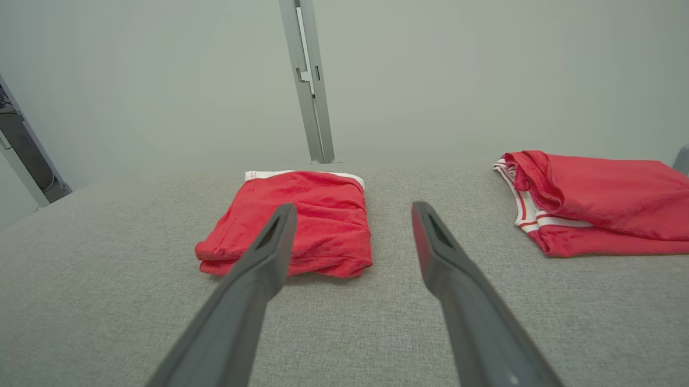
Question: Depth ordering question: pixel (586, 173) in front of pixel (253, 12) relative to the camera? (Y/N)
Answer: Y

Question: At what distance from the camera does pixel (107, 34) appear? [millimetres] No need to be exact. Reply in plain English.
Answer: Roughly 769 millimetres from the viewpoint.

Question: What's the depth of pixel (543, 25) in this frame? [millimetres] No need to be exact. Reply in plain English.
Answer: Looks like 617 millimetres.

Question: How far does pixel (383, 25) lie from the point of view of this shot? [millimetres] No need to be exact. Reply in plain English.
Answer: Maybe 669 millimetres.

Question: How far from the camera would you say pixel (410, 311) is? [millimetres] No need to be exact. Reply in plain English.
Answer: Maybe 232 millimetres.

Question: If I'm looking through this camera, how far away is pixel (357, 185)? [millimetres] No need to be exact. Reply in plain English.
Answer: Pixel (357, 185) sits about 341 millimetres away.

